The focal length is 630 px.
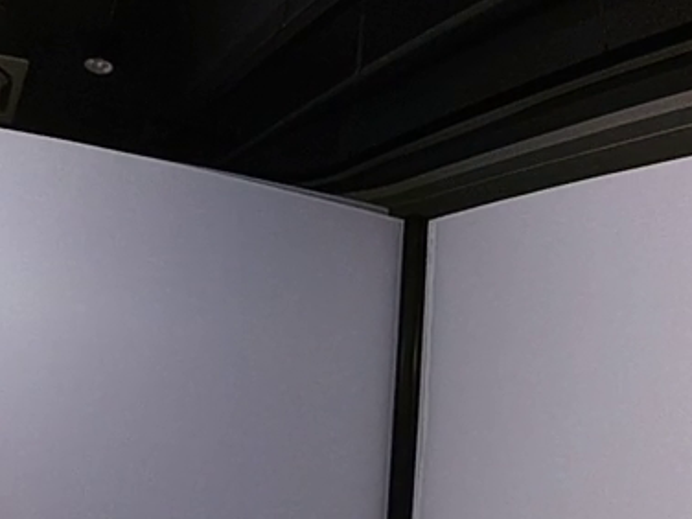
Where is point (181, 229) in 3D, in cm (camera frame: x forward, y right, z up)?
(83.5, -22.2, 4.3)

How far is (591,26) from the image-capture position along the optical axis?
8.271ft

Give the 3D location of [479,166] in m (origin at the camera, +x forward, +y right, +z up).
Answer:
(3.322, 0.712, 0.505)

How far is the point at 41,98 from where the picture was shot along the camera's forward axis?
3.162 metres

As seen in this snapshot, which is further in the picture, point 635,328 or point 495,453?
point 495,453

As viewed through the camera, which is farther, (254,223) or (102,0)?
(102,0)

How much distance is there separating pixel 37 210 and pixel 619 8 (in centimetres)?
249.9

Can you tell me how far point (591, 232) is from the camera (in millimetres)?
764

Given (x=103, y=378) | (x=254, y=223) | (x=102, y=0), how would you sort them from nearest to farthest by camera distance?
(x=103, y=378), (x=254, y=223), (x=102, y=0)

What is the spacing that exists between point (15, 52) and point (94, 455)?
2.807 m

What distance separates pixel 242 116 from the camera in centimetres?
369.7

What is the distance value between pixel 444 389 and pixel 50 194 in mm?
631

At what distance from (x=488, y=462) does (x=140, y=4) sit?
2645 millimetres

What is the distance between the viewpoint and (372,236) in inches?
39.86

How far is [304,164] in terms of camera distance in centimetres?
400.7

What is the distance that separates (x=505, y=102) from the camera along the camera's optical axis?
292.4 cm

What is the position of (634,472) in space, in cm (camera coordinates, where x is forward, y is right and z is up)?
(64.1, 33.0, -23.9)

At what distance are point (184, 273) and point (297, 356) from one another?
20.5cm

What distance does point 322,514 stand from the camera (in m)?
0.889

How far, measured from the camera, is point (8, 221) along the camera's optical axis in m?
0.706

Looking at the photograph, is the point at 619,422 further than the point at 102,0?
No

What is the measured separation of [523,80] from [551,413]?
238.6 centimetres

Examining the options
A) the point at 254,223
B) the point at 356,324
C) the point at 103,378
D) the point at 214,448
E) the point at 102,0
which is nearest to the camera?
the point at 103,378
